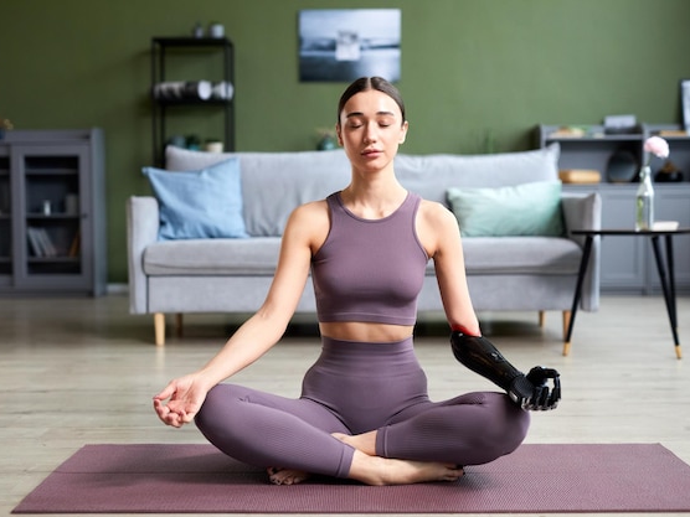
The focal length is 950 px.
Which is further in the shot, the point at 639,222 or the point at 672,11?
the point at 672,11

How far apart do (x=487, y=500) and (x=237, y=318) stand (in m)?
3.50

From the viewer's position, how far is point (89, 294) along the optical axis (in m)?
6.42

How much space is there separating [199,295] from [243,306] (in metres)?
0.20

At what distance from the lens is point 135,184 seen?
6672 mm

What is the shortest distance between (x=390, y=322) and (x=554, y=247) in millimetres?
2315

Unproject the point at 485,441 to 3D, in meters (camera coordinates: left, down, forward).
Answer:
(-0.27, 0.35, 1.81)

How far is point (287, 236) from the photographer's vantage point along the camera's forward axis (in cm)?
199

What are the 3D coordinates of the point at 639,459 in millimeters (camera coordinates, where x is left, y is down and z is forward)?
(-652, 445, 2107)

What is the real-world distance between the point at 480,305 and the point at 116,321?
6.54ft

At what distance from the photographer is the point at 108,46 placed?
6.64 metres

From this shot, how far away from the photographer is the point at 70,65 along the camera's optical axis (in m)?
6.67

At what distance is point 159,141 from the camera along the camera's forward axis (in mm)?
6643

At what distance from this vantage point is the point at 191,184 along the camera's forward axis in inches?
178

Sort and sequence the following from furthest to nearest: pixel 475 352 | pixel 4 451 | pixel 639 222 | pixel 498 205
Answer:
1. pixel 498 205
2. pixel 639 222
3. pixel 4 451
4. pixel 475 352

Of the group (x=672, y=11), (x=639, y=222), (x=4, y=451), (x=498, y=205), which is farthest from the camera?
(x=672, y=11)

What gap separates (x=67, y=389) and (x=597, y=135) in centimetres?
437

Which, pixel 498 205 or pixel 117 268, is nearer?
pixel 498 205

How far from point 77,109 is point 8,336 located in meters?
2.71

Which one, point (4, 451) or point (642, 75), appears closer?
point (4, 451)

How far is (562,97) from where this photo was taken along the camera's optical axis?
6.62 m

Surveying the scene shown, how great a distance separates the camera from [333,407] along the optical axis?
6.45 feet

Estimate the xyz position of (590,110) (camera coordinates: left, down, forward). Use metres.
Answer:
(-1.70, -1.03, 6.61)
